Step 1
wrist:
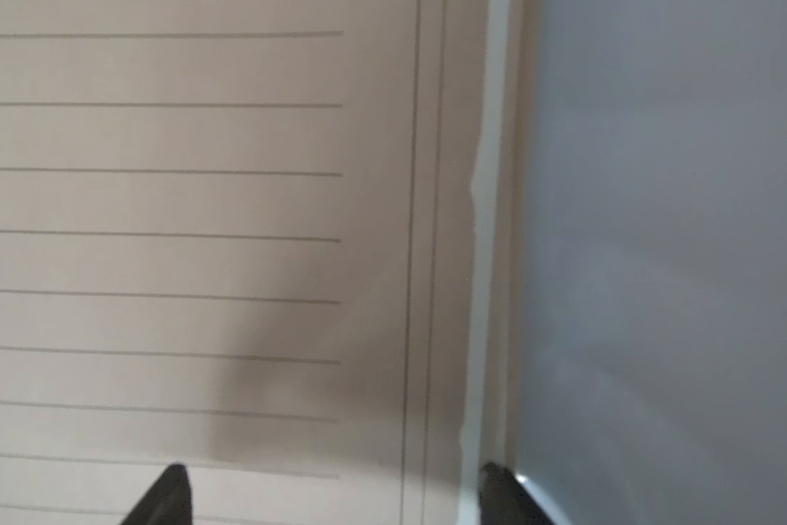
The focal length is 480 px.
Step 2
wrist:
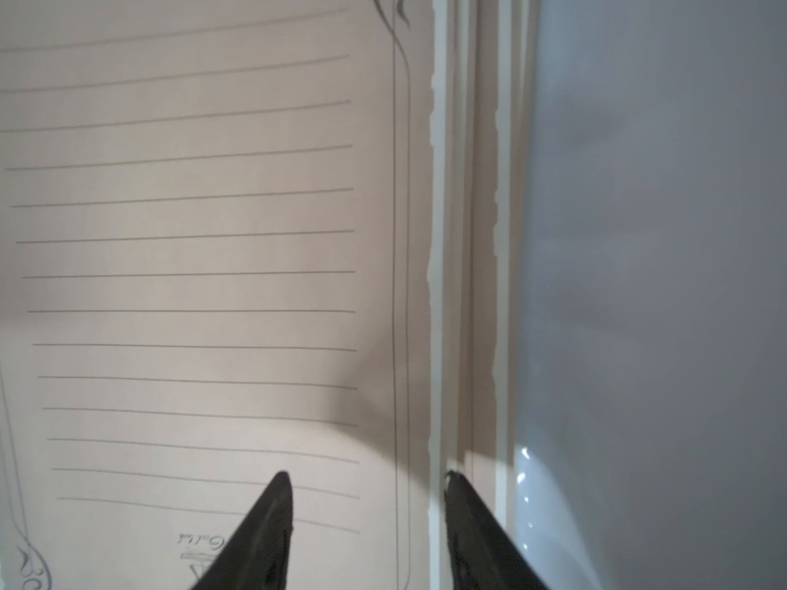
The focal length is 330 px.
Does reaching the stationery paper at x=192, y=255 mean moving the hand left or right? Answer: left
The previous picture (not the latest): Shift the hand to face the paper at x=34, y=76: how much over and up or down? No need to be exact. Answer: left 2 inches / up 3 inches
